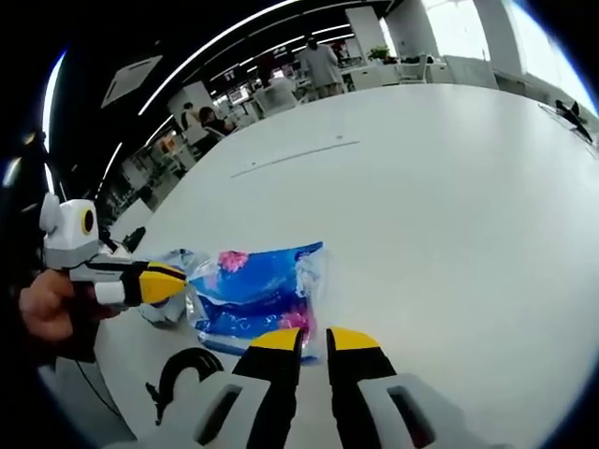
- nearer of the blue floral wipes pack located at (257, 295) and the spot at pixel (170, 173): the blue floral wipes pack located at (257, 295)
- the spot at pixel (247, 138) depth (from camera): 0.670 metres
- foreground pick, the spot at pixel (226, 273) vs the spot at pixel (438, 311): the spot at pixel (438, 311)
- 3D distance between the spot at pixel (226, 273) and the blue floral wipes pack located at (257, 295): 0.068 metres
